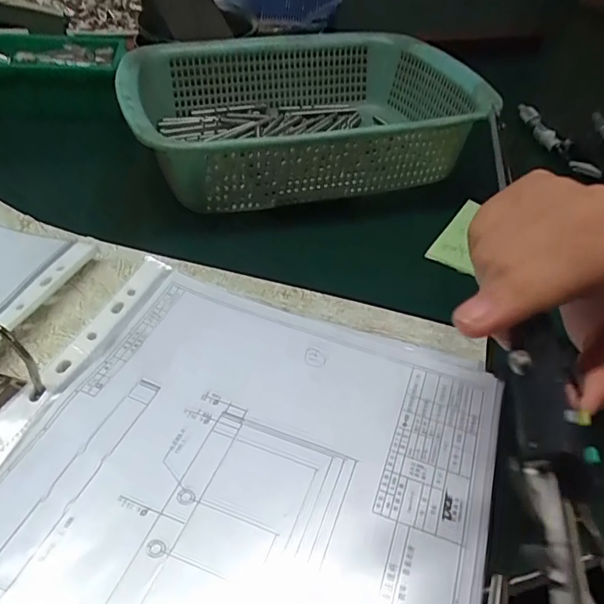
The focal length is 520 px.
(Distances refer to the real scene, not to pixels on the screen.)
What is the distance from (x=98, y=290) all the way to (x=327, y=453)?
182mm

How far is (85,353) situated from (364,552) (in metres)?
0.177

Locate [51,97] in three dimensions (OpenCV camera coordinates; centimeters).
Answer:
(-22.8, -18.7, 47.9)

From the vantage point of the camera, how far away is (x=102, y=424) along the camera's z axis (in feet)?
0.841

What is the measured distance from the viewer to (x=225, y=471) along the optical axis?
246 mm

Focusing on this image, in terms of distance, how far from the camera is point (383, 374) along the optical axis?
0.298 meters

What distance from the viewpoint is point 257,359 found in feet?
0.980

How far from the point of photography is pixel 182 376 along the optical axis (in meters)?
0.285

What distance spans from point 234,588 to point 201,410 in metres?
0.088

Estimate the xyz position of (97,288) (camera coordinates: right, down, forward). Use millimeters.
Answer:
(-132, -9, 338)

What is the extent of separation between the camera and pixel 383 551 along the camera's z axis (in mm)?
225

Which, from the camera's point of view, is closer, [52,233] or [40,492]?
[40,492]

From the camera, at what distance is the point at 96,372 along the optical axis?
0.915 feet

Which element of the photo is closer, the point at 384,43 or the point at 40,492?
the point at 40,492

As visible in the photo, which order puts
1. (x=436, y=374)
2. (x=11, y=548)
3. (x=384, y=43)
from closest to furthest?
(x=11, y=548), (x=436, y=374), (x=384, y=43)

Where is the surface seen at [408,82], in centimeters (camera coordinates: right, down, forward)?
(10.3, -21.3, 50.9)

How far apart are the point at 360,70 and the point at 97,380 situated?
0.407m

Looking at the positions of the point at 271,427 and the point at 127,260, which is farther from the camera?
the point at 127,260

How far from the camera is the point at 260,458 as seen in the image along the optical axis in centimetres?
25.3

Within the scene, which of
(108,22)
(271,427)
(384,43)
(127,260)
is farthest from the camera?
(108,22)

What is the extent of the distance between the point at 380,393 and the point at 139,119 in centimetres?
24.5

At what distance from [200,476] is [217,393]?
4.7 cm

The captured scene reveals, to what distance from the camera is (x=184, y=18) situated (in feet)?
1.662
